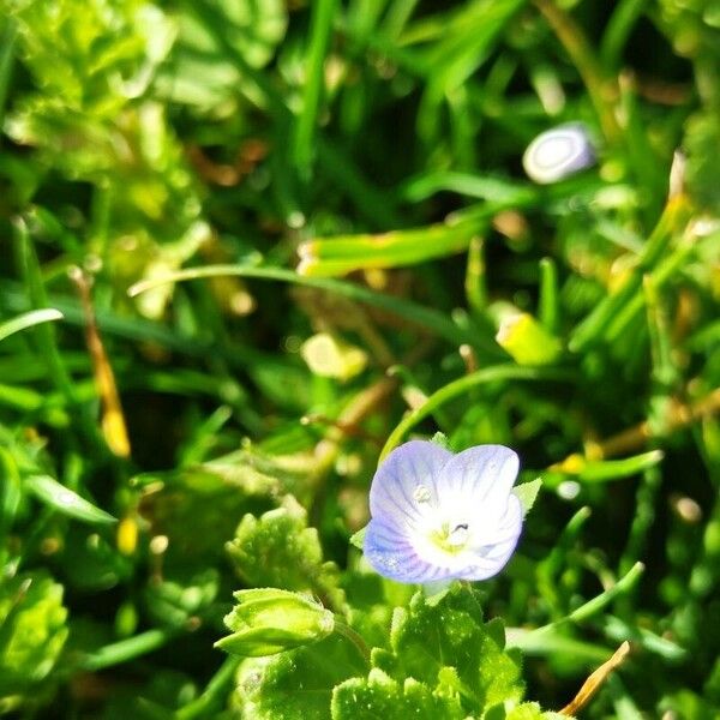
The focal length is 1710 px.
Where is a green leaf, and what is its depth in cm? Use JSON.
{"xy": [453, 649], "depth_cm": 10.8}
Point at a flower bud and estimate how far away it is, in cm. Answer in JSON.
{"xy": [274, 623], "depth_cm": 10.5}
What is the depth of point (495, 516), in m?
0.109
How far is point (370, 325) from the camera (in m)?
0.144
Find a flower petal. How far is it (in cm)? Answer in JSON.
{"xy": [498, 546], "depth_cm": 10.6}
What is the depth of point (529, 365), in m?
0.132
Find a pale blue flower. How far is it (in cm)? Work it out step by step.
Pixel: (443, 513)
Edge pixels: (364, 541), (511, 489)
Apparent span = √((511 − 364)² + (541 − 489)²) = 156 px
True span ≈ 1.0 cm
Distance = focal length × true span ÷ apparent span = 1710 × 1.0 ÷ 156 = 11.0 cm
